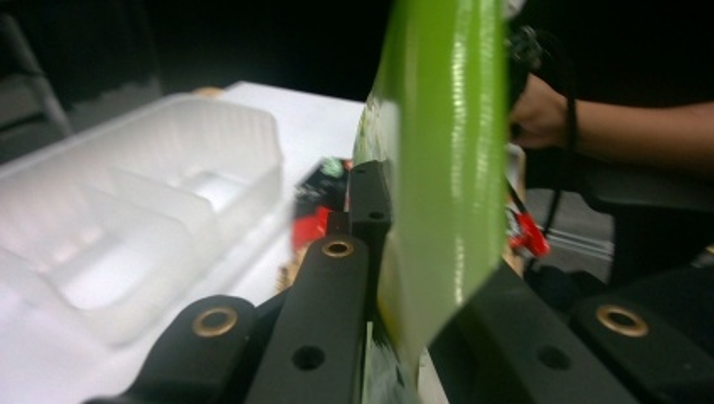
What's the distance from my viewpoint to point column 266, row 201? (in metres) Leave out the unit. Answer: 0.369
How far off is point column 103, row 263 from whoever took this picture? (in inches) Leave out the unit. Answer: 12.8
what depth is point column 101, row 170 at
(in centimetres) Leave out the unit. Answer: 34.0
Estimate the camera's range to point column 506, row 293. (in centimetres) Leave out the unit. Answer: 6.3
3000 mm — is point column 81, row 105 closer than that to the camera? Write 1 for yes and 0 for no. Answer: 1
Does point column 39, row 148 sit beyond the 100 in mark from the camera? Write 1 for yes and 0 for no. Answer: 0
